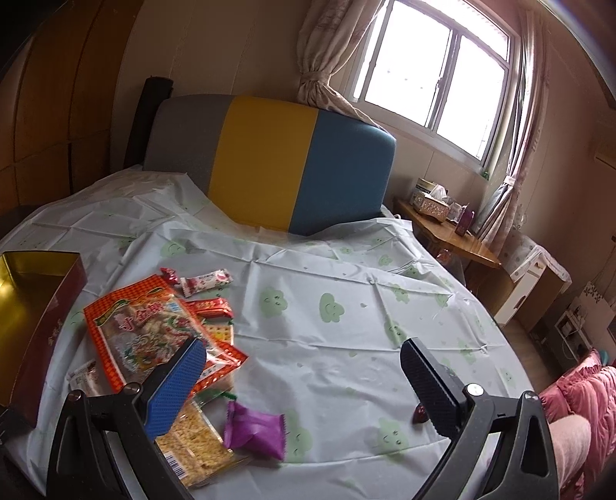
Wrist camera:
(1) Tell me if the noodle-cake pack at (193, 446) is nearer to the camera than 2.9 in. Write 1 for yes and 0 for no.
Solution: 0
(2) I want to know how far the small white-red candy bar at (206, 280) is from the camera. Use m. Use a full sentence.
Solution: The small white-red candy bar at (206, 280) is at a depth of 0.342 m.
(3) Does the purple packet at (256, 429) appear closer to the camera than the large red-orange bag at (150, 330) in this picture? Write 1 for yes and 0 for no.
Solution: 1
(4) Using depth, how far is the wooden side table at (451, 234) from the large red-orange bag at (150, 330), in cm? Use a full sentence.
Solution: The wooden side table at (451, 234) and the large red-orange bag at (150, 330) sit about 115.8 cm from each other.
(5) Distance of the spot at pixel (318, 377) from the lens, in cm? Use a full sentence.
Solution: The spot at pixel (318, 377) lies at roughly 27.5 cm from the camera.
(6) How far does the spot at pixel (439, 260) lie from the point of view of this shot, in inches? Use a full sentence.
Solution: From the lens, the spot at pixel (439, 260) is about 36.0 in away.
